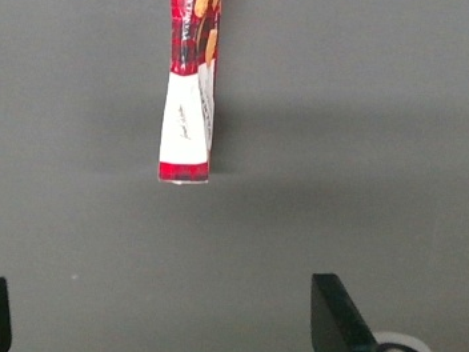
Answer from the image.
Prompt: Verify: TCP axis passes within 1.2 in of the box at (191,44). Return a boolean.
Response: False

